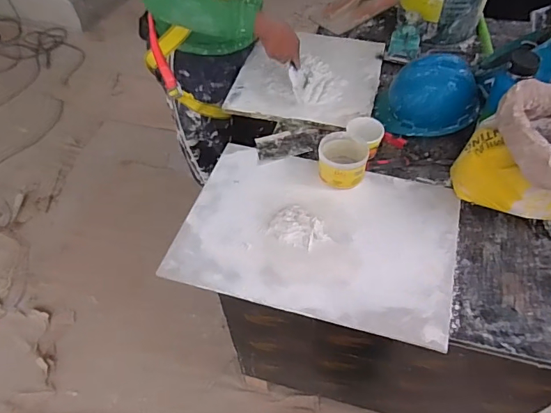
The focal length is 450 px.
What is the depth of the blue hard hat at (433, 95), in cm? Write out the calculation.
Endpoints: (378, 97), (480, 97)
True size ≈ 27.0 cm
Size in pixels = 480 − 378 = 102 px
Depth = focal length × true size ÷ size in pixels = 450 × 27.0 ÷ 102 = 119.1 cm
